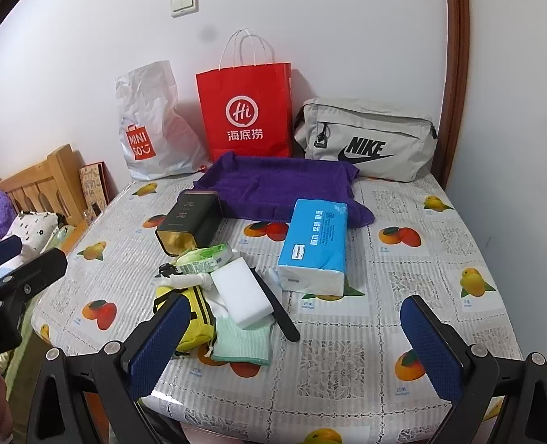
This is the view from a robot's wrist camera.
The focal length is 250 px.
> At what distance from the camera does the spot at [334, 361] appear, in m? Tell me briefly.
The spot at [334, 361] lies at roughly 0.255 metres from the camera.
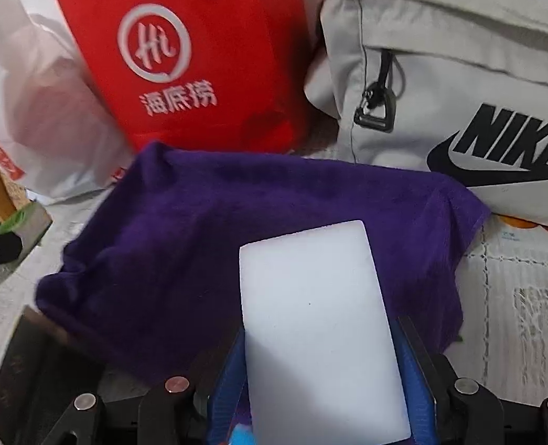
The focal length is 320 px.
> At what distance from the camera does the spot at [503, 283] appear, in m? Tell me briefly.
The spot at [503, 283] lies at roughly 0.193 metres from the camera.
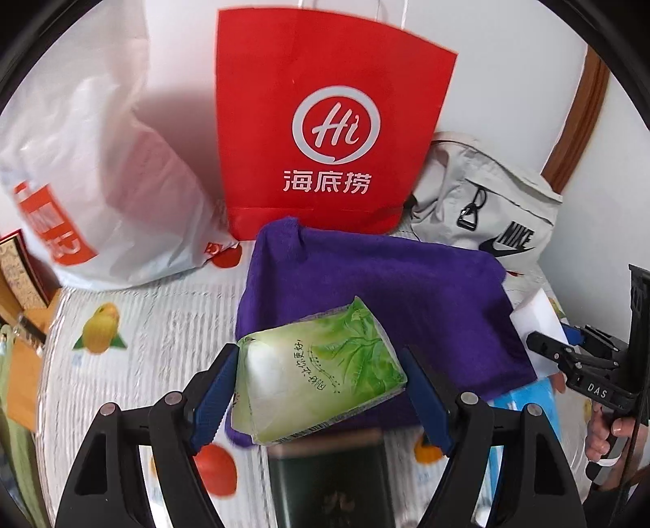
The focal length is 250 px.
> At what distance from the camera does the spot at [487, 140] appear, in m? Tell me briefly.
The spot at [487, 140] lies at roughly 0.347 metres from the camera.
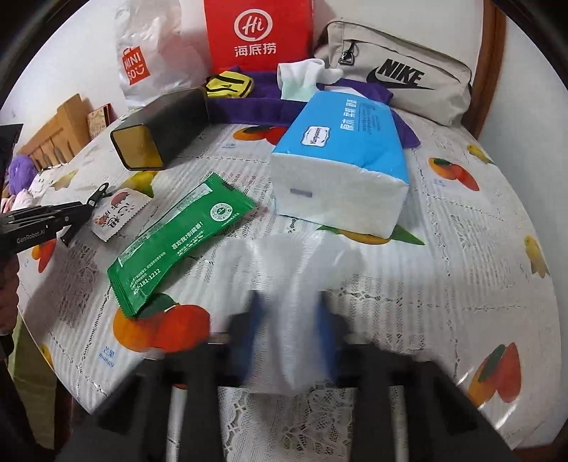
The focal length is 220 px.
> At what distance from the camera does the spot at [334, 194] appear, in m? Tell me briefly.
The spot at [334, 194] lies at roughly 0.135 metres from the camera.
